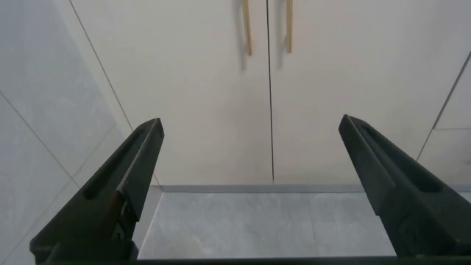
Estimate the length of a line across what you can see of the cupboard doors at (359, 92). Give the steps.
Actual span: about 42.3 cm
Edges: (271, 92), (450, 92)
Span in the image = 450 - 271 = 179 px
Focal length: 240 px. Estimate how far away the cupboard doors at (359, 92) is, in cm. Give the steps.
Distance from the camera = focal length * actual span / span in the image = 240 * 42.3 / 179 = 56.7 cm
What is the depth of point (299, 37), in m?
0.502
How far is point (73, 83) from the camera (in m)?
0.537
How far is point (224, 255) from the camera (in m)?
0.745
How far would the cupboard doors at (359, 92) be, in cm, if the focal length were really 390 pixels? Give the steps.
Distance from the camera = focal length * actual span / span in the image = 390 * 42.3 / 179 = 92.2 cm
